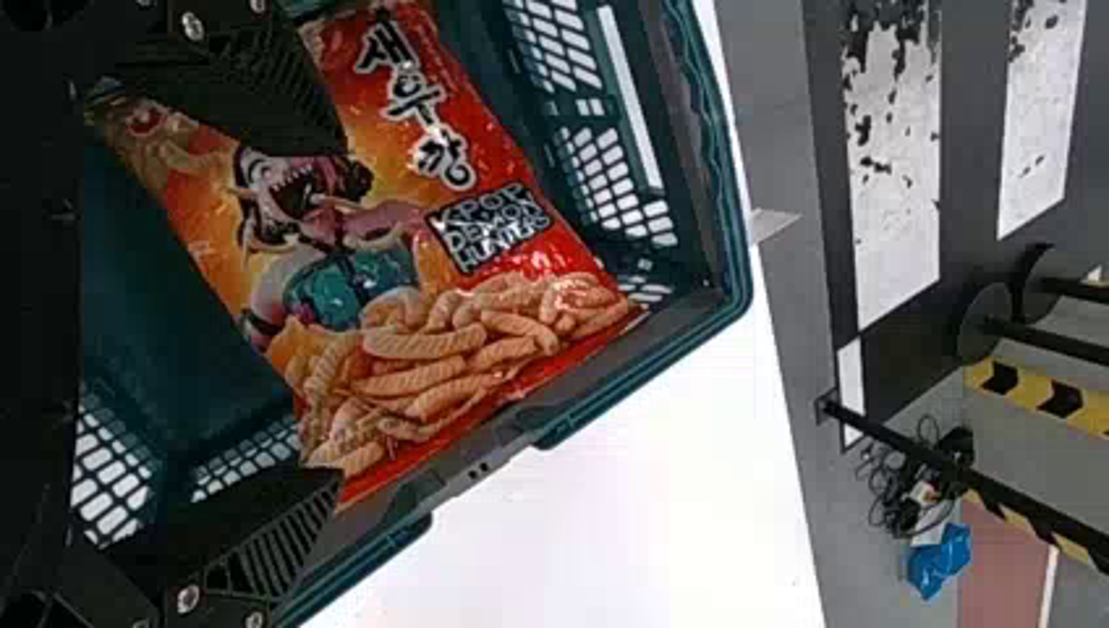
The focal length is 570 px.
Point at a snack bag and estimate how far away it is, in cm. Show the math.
Location: (398, 268)
Endpoints: (230, 308), (505, 136)
Size in the image = √((505 - 230)² + (308 - 136)²) = 324 px
Actual size ≈ 14.8 cm
Distance from the camera = focal length × actual size / size in the image = 570 × 14.8 / 324 = 26.0 cm
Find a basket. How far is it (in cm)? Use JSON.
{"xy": [613, 119], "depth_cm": 28.6}
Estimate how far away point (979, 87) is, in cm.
174.1
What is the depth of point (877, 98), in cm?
155.5
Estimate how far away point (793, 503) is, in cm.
60.7
